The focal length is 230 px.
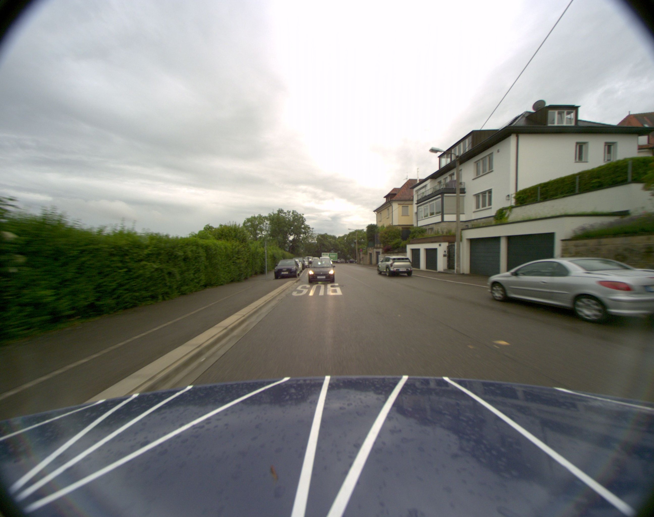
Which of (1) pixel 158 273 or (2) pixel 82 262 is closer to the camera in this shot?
(2) pixel 82 262

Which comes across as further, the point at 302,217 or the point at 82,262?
the point at 302,217

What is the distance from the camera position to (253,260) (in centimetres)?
1962

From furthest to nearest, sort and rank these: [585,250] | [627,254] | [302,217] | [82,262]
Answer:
[302,217] > [585,250] > [627,254] > [82,262]

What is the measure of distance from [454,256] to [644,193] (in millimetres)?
10480

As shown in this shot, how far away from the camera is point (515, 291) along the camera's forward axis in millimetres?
6622

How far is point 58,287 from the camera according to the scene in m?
4.75

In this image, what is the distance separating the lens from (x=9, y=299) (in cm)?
405

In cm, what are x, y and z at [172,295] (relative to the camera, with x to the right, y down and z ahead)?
(-580, 127, 856)

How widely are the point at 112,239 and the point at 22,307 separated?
275 centimetres

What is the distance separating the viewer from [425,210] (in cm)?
2974

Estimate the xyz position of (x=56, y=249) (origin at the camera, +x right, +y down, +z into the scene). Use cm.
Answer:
(-554, -24, 467)

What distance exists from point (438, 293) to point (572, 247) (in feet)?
17.1

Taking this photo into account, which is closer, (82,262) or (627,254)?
(82,262)

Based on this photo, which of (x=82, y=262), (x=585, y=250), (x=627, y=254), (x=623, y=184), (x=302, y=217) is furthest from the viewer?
(x=302, y=217)

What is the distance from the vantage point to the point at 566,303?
5.25 meters

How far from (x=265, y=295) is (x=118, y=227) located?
5.28 m

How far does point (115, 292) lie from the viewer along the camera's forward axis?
618 centimetres

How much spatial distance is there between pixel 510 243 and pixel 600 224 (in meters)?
3.26

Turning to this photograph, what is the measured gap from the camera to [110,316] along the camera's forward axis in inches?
242

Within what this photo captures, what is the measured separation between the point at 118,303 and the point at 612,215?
18.8 m

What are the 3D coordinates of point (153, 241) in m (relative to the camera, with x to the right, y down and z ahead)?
(-5.50, -0.61, 7.23)

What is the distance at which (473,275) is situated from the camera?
15.3 metres
